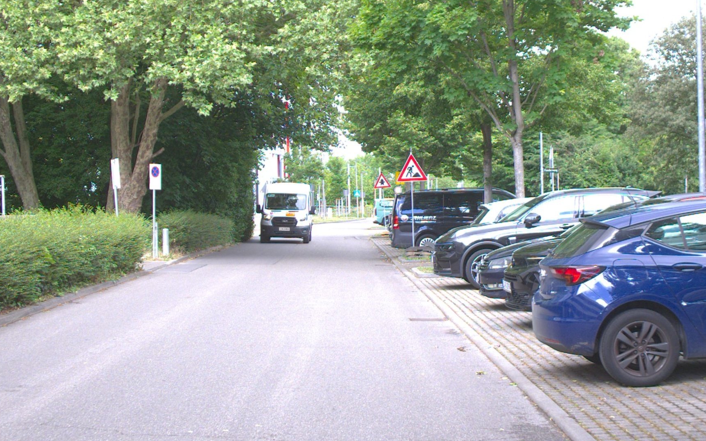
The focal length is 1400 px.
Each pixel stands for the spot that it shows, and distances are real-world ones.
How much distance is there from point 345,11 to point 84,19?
22.4ft

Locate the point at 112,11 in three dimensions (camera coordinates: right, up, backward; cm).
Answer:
(-646, 556, -3760)

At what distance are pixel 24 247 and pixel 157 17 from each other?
65.8 ft

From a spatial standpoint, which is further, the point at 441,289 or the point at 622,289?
the point at 441,289

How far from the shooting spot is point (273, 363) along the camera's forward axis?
13912 mm

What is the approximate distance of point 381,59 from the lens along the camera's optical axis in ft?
117

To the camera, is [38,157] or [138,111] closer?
[138,111]

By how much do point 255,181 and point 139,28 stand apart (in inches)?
838

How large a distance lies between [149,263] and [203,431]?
2078 cm

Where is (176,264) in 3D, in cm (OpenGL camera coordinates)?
(-443, -110, -3522)

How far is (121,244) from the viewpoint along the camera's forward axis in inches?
1003

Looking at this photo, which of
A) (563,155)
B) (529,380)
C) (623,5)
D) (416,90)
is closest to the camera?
(529,380)

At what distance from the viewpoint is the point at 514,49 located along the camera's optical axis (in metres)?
32.5

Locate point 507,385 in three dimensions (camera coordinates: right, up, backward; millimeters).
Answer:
(1330, -1414, -12076)

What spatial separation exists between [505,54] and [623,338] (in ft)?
72.2

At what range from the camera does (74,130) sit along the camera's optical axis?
48970 mm

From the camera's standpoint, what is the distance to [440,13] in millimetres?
28571

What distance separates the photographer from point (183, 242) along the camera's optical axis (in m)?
38.6

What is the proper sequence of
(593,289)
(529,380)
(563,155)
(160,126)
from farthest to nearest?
1. (563,155)
2. (160,126)
3. (529,380)
4. (593,289)

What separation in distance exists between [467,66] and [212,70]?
8.29 metres

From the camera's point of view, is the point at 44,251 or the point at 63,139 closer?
the point at 44,251

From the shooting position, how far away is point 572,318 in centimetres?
1119

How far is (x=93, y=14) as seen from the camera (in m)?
36.9
